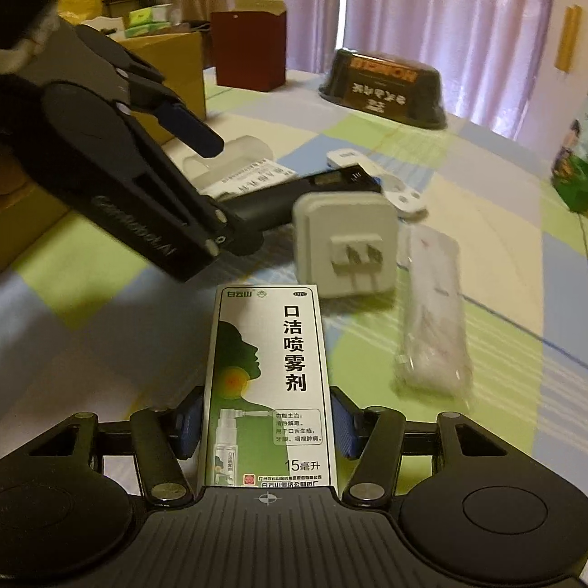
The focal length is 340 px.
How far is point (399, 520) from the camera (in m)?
0.049
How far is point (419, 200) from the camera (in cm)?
26.9
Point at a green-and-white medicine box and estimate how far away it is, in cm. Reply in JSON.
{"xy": [267, 413], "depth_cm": 12.2}
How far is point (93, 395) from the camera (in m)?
0.175
